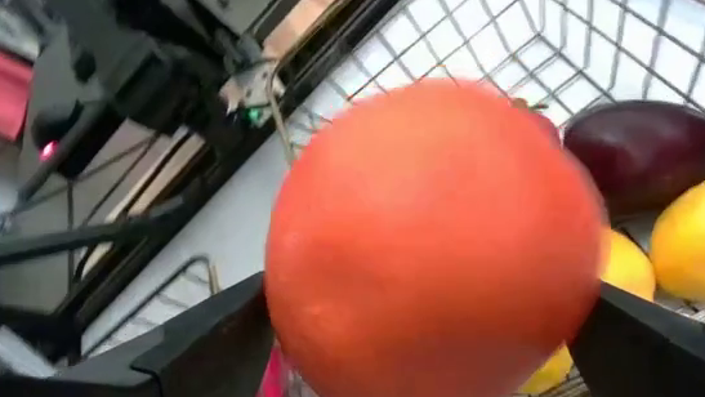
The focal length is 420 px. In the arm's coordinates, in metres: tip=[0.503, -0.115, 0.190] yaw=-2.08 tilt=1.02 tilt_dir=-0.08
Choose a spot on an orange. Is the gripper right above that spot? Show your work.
Orange: at (432, 248)
Spot straight below the gripper: (414, 289)
Error right in the image ≈ 0.024 m
Error up in the image ≈ -0.011 m (measured parallel to the ground, though from here the point appears above the landing spot)
Image right, in the arm's axes = (cos(yaw), sin(yaw)) = (cos(-2.08), sin(-2.08)) = (-0.487, -0.873)
Image up, in the arm's axes = (-sin(yaw), cos(yaw)) = (0.873, -0.487)
Move = error right * image right + error up * image up = 0.024 * (-0.487, -0.873) + (-0.011) * (0.873, -0.487) = (-0.021, -0.016) m
Goal = tip + move = (0.503, -0.115) + (-0.021, -0.016) = (0.482, -0.131) m
Length of the move = sqrt((-0.021)^2 + (-0.016)^2) = 0.026 m
Lined up (within 0.02 m)? 0.026 >= 0.02, so no
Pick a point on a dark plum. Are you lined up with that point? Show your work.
Dark plum: at (642, 147)
Spot straight below the gripper: (414, 289)
Error right in the image ≈ 0.071 m
Error up in the image ≈ 0.097 m
Image right, in the arm's axes = (cos(yaw), sin(yaw)) = (cos(-2.08), sin(-2.08)) = (-0.487, -0.873)
Image up, in the arm's axes = (-sin(yaw), cos(yaw)) = (0.873, -0.487)
Move = error right * image right + error up * image up = 0.071 * (-0.487, -0.873) + 0.097 * (0.873, -0.487) = (0.050, -0.109) m
Goal = tip + move = (0.503, -0.115) + (0.050, -0.109) = (0.553, -0.224) m
Length of the move = sqrt(0.050^2 + (-0.109)^2) = 0.120 m
Lined up (within 0.02 m)? 0.120 >= 0.02, so no
